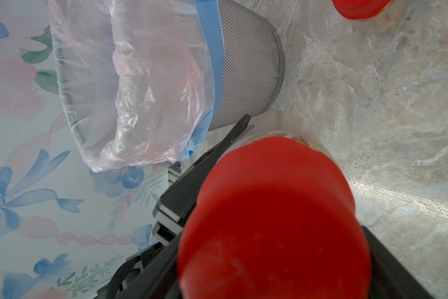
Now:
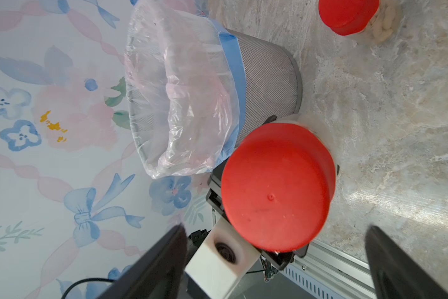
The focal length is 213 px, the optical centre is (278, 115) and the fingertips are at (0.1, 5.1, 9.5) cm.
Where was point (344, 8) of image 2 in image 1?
out of view
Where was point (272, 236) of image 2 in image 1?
out of view
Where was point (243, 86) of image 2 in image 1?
[221, 64]
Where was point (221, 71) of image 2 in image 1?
[194, 41]
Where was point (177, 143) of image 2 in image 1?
[129, 134]
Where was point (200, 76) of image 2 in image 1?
[165, 46]
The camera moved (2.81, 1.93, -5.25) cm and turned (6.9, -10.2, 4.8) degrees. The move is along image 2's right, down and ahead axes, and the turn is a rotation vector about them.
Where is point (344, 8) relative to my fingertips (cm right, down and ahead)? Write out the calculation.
Match in image 1: out of view, so can't triangulate
Estimated depth ≈ 25.9 cm
Right of the camera ≈ 8.1 cm
Down from the camera ≈ -12.2 cm
Offset = (right, down, depth) − fingertips = (8.1, -12.2, 25.9) − (0.1, 5.1, 9.5) = (8.0, -17.3, 16.4) cm
If I closed now, would that point be between the fingertips? no
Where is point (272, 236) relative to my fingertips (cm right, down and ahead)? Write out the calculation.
Match in image 1: out of view, so can't triangulate
Estimated depth ≈ 11.4 cm
Right of the camera ≈ -0.3 cm
Down from the camera ≈ 6.0 cm
Offset = (right, down, depth) − fingertips = (-0.3, 6.0, 11.4) − (0.1, 5.1, 9.5) = (-0.4, 0.9, 1.9) cm
If I closed now, would that point be between the fingertips? maybe
